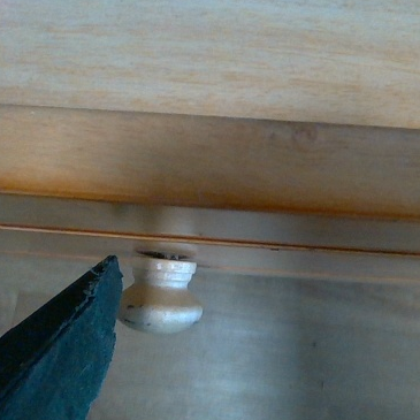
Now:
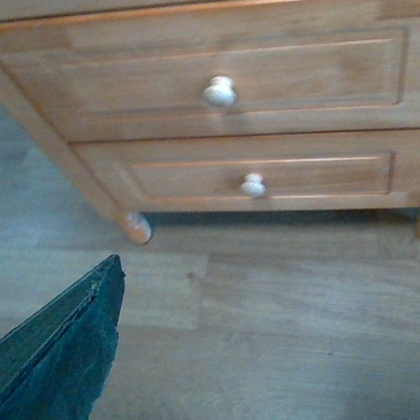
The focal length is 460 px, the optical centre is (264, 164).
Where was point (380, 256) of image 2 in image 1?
hidden
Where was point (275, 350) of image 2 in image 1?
[244, 329]
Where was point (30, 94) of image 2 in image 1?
out of view
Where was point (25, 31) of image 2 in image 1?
out of view
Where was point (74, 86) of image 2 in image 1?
out of view
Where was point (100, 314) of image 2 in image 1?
on the gripper
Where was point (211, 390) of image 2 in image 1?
[158, 379]
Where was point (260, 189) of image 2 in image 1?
hidden
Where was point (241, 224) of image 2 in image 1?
hidden
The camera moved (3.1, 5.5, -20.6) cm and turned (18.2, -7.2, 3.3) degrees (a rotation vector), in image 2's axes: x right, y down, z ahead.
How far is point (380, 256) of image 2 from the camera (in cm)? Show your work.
Match in image 1: hidden, so can't triangulate
Depth by eye ≈ 62.1 cm
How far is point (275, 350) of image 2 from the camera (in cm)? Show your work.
Match in image 1: (244, 329)
Lens distortion: small
Without the rotation = (244, 329) rotated by (-18.2, 7.2, -3.3) degrees = (320, 523)
Disparity in y = 523 − 350 = 173 px
Pixels from centre = 523 − 164 = 359 px
Depth = (focal length × move down − pixels from centre × move ahead) / disparity = (460 × 5.5 − 359 × (-20.6)) / 173 = (2530 − (-7395.4)) / 173 = 9925.4 / 173 = 57.4 cm
